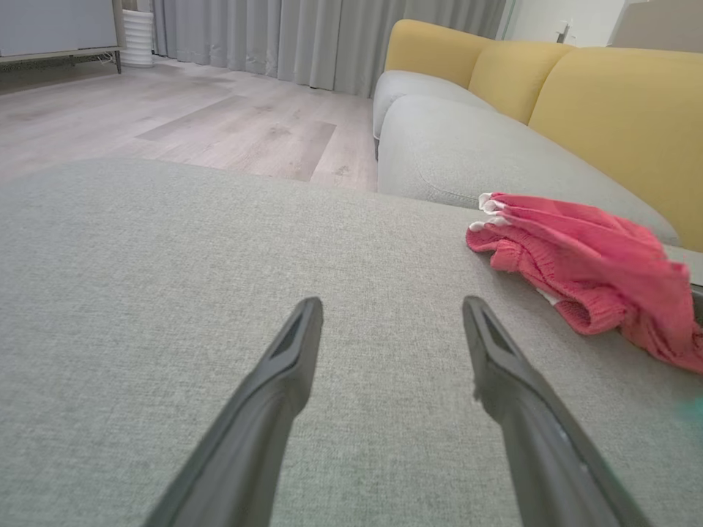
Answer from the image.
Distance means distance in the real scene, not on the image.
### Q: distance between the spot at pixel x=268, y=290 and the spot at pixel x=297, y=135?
1.89 m

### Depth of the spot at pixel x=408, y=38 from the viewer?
2.53 m

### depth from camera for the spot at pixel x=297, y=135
1.97 m

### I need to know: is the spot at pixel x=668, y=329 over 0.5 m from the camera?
nope

